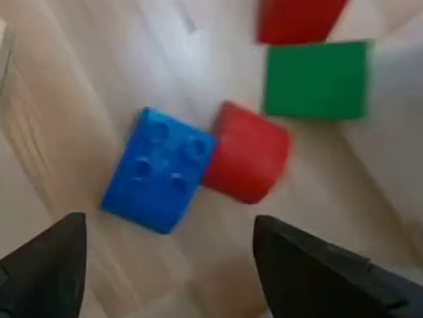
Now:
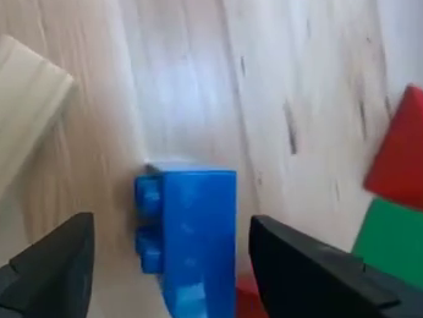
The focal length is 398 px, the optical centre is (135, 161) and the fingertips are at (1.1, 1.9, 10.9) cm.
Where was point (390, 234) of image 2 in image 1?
[287, 69]
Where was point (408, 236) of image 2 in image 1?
[299, 65]
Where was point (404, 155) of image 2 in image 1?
[275, 6]
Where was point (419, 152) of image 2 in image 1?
[289, 0]
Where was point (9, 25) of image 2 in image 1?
out of view
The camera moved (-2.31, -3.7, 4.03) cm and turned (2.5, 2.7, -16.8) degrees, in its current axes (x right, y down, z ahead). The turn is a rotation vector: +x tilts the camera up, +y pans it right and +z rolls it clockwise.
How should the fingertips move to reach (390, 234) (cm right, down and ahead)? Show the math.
Match in image 1: (287, 69)
Lens distortion: small
Without the rotation = (287, 69) rotated by (-2.5, -2.7, 16.8) degrees = (282, 132)
Parallax in x = 282 − 390 = -108 px
Pixels from centre = 282 − 135 = 147 px
Depth = (focal length × move right − pixels from centre × move ahead) / parallax = (398 × (-2.31) − 147 × 4.03) / (-108) = (-919.38 − 592.41) / (-108) = -1511.79 / (-108) = 14.0 cm
Right of the camera = (x − centre x) × depth / focal length = (390 − 135) × 14.0 / 398 = 9.0 cm
Down from the camera = (y − centre y) × depth / focal length = (234 − 161) × 14.0 / 398 = 2.6 cm
Offset = (right, down, depth) − fingertips = (9.0, 2.6, 14.0) − (1.1, 1.9, 10.9) = (7.9, 0.7, 3.1) cm
Between the fingers? no
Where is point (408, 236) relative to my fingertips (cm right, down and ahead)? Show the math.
Match in image 1: (299, 65)
Lens distortion: small
Without the rotation = (299, 65) rotated by (-2.5, -2.7, 16.8) degrees = (294, 132)
Parallax in x = 294 − 408 = -114 px
Pixels from centre = 294 − 135 = 159 px
Depth = (focal length × move right − pixels from centre × move ahead) / parallax = (398 × (-2.31) − 159 × 4.03) / (-114) = (-919.38 − 640.77) / (-114) = -1560.15 / (-114) = 13.7 cm
Right of the camera = (x − centre x) × depth / focal length = (408 − 135) × 13.7 / 398 = 9.4 cm
Down from the camera = (y − centre y) × depth / focal length = (236 − 161) × 13.7 / 398 = 2.6 cm
Offset = (right, down, depth) − fingertips = (9.4, 2.6, 13.7) − (1.1, 1.9, 10.9) = (8.3, 0.7, 2.8) cm
Between the fingers? no
